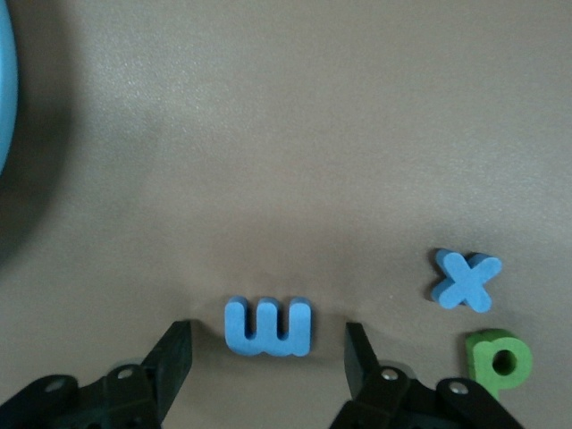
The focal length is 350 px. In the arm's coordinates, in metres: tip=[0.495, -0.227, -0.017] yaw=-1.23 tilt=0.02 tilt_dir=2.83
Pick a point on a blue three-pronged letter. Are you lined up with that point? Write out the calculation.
Blue three-pronged letter: at (269, 326)
Where the gripper would land: (267, 349)
Error right in the image ≈ 0.003 m
Error up in the image ≈ 0.018 m
Image right, in the arm's axes = (cos(yaw), sin(yaw)) = (cos(-1.23), sin(-1.23)) = (0.334, -0.942)
Image up, in the arm's axes = (-sin(yaw), cos(yaw)) = (0.942, 0.334)
Move = error right * image right + error up * image up = 0.003 * (0.334, -0.942) + 0.018 * (0.942, 0.334) = (0.018, 0.003) m
Goal = tip + move = (0.495, -0.227) + (0.018, 0.003) = (0.513, -0.224) m
Distance to move = sqrt(0.018^2 + 0.003^2) = 0.018 m
Lined up (within 0.02 m)? 0.018 < 0.02, so yes
